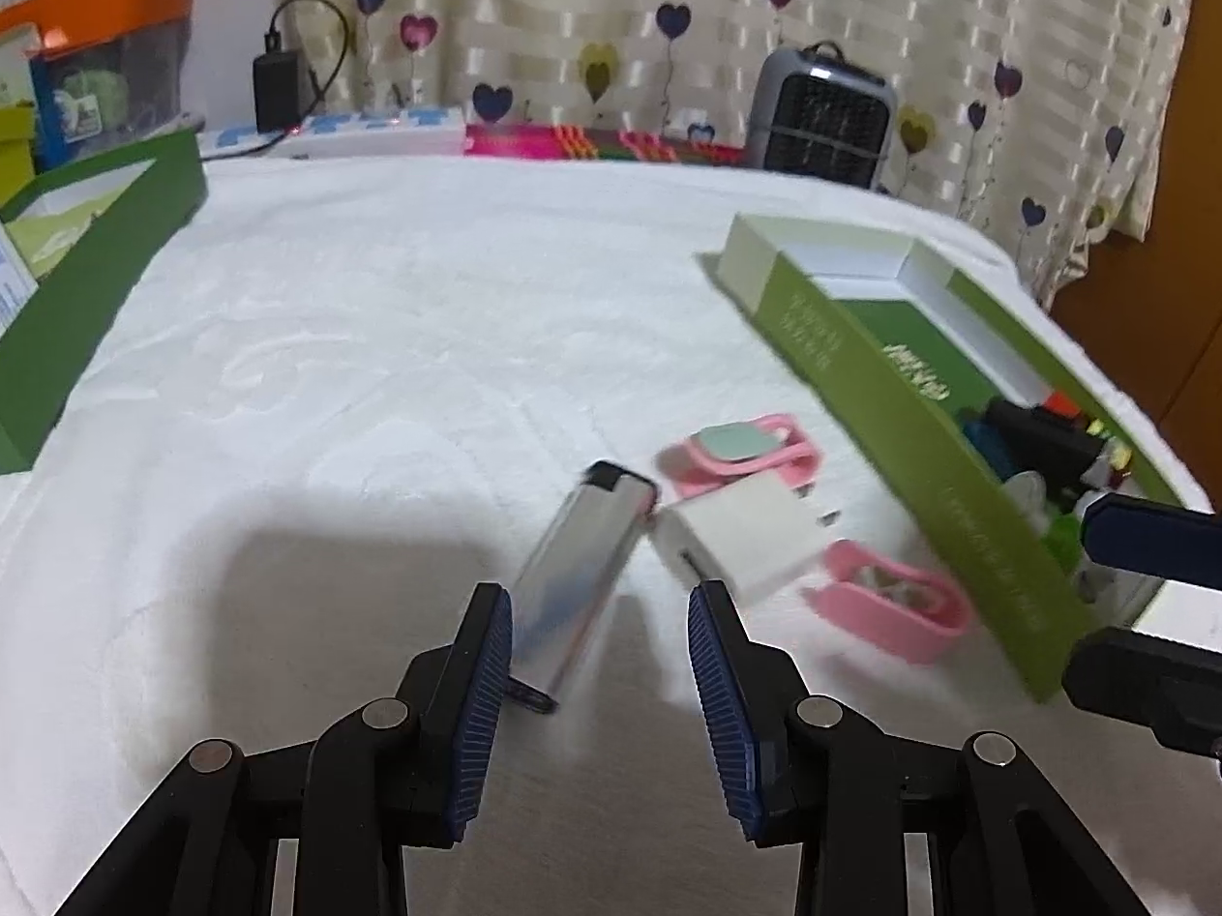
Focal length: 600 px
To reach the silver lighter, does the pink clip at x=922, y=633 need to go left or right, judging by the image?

left

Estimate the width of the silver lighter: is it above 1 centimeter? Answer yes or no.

yes

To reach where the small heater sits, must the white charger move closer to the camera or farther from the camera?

farther

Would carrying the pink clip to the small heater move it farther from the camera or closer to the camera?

farther

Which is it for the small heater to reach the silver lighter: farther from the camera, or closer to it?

closer

